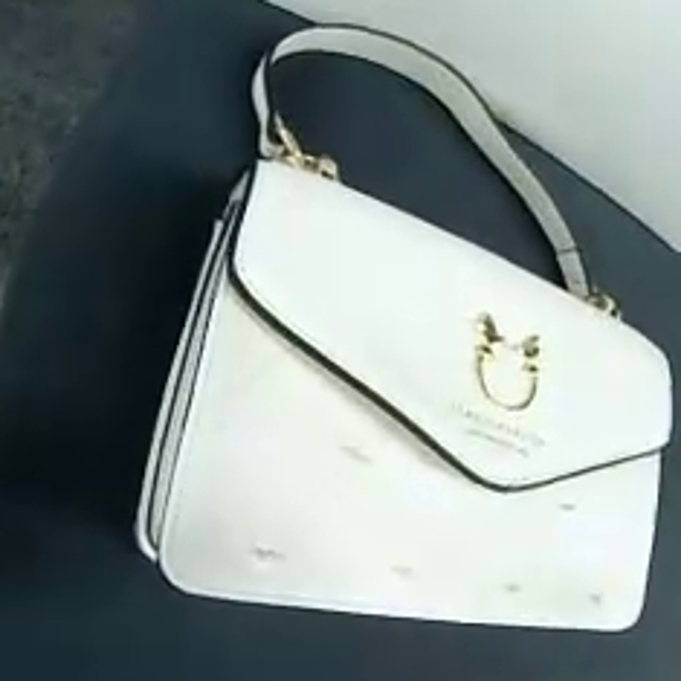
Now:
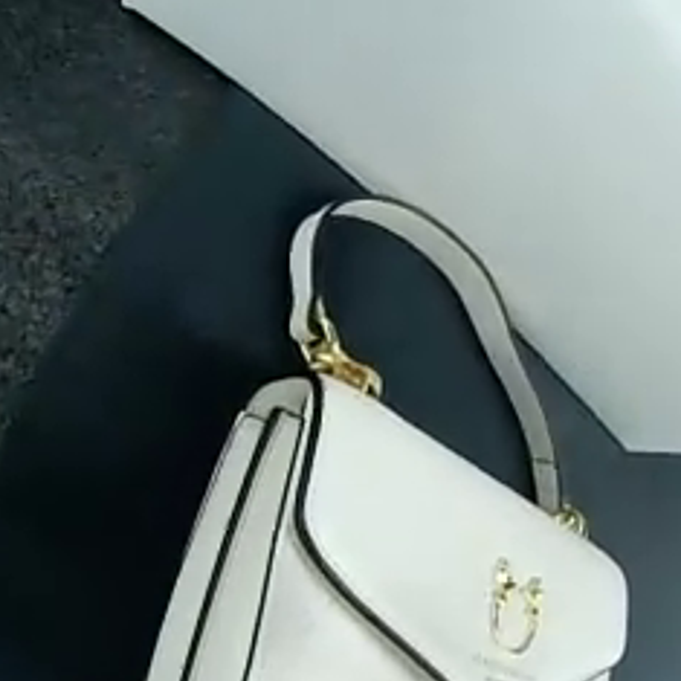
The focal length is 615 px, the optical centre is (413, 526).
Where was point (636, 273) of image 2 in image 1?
[597, 36]
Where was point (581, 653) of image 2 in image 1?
[610, 427]
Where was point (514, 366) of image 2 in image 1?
[508, 155]
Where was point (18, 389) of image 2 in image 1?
[18, 241]
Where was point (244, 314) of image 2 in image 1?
[214, 145]
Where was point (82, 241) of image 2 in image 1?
[59, 119]
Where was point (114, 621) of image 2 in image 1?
[118, 423]
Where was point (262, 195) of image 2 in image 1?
[220, 51]
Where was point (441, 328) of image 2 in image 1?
[432, 134]
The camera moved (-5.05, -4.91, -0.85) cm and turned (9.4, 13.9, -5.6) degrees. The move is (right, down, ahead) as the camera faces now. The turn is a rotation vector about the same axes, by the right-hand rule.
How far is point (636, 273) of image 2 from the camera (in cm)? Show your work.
Same point in image 1: (597, 36)
Lens distortion: too large to triangulate
Depth by eye ≈ 22.4 cm
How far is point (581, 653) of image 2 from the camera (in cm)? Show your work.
Same point in image 1: (610, 427)
Lens distortion: too large to triangulate
Depth by eye ≈ 24.8 cm
